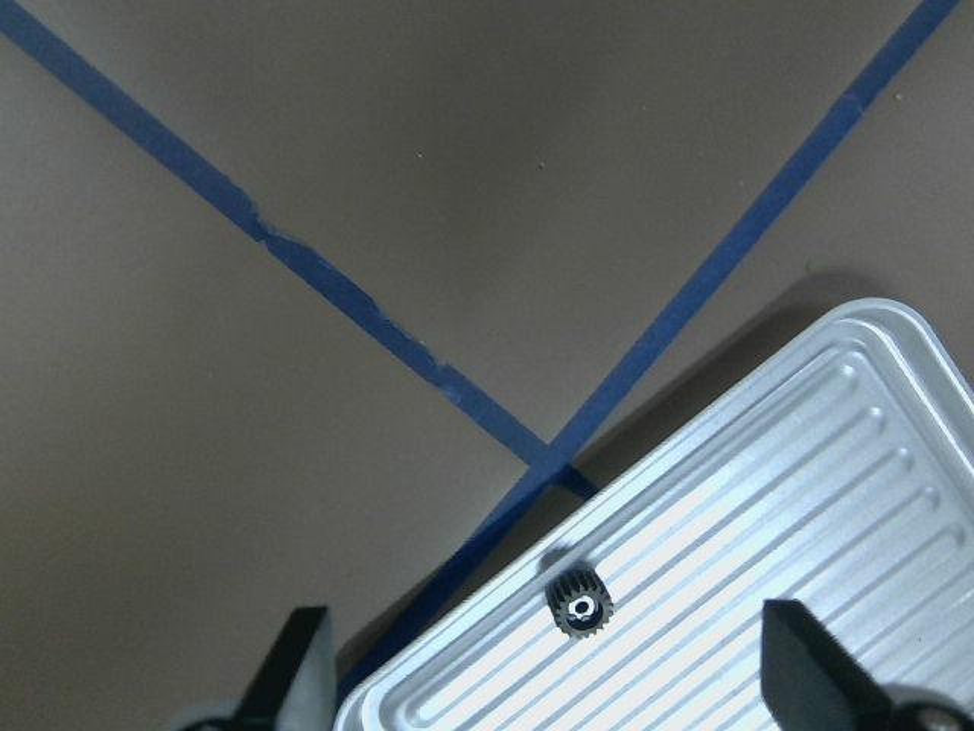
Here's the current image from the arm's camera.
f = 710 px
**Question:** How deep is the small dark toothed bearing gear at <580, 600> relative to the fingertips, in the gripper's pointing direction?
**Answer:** 8.7 cm ahead.

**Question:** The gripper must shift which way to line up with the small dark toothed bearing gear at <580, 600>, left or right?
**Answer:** That's right.

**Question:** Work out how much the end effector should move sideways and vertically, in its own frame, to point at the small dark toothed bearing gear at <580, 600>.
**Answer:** Shift 2.0 cm to the right and 3.5 cm down.

